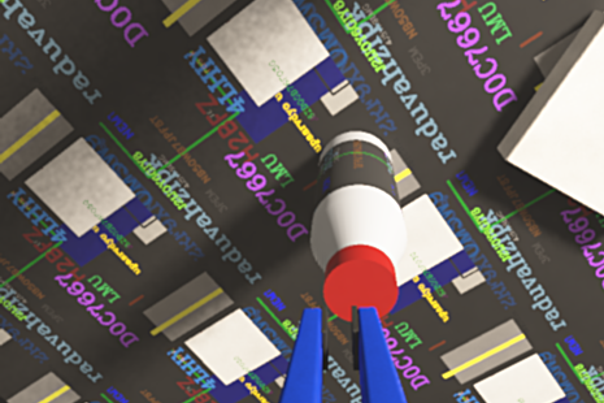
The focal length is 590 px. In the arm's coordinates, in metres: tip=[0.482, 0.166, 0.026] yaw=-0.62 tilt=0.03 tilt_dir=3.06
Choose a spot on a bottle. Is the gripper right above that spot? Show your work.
Bottle: pixel (357, 225)
Spot straight below the gripper: (341, 236)
Gap right in the image ≈ 0.008 m
Gap up in the image ≈ 0.003 m
Image right, in the arm's axes = (cos(yaw), sin(yaw)) = (cos(-0.62), sin(-0.62)) = (0.814, -0.581)
Image up, in the arm's axes = (-sin(yaw), cos(yaw)) = (0.581, 0.814)
Move = gap right × image right + gap up × image up = 0.008 × (0.814, -0.581) + 0.003 × (0.581, 0.814) = (0.008, -0.002) m
Target = tip + move = (0.482, 0.166) + (0.008, -0.002) = (0.490, 0.164) m
Distance to move = √(0.008² + (-0.002)²) = 0.008 m
Lined up (within 0.02 m)? 0.008 < 0.02, so yes
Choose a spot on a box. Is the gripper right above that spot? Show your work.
Box: pixel (600, 125)
Spot straight below the gripper: (341, 236)
Gap right in the image ≈ 0.145 m
Gap up in the image ≈ 0.017 m
Image right, in the arm's axes = (cos(yaw), sin(yaw)) = (cos(-0.62), sin(-0.62)) = (0.814, -0.581)
Image up, in the arm's axes = (-sin(yaw), cos(yaw)) = (0.581, 0.814)
Move = gap right × image right + gap up × image up = 0.145 × (0.814, -0.581) + 0.017 × (0.581, 0.814) = (0.128, -0.070) m
Target = tip + move = (0.482, 0.166) + (0.128, -0.070) = (0.610, 0.096) m
Distance to move = √(0.128² + (-0.070)²) = 0.146 m
Lined up (within 0.02 m)? 0.146 ≥ 0.02, so no
